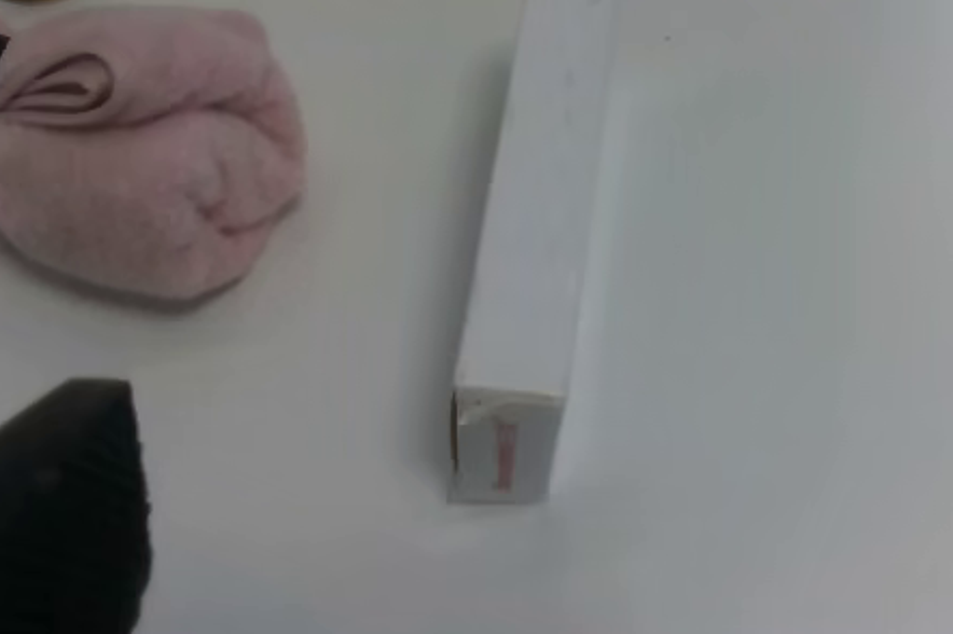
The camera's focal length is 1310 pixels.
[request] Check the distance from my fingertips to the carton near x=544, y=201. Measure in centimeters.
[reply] approx. 24.1 centimetres
